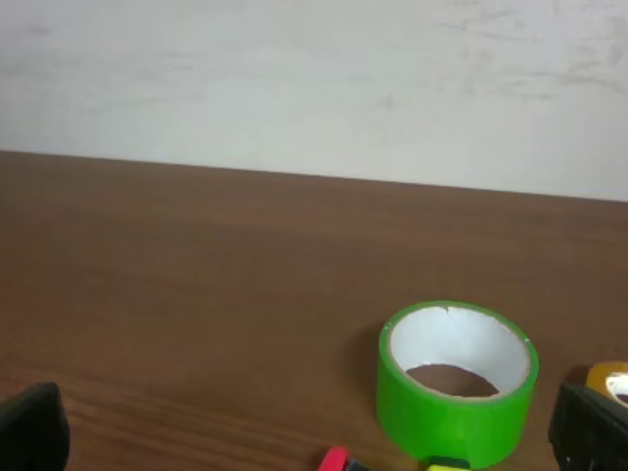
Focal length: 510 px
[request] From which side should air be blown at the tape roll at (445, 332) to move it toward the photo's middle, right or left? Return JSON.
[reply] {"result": "right"}
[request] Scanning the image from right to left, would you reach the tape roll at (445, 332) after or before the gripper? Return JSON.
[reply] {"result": "before"}
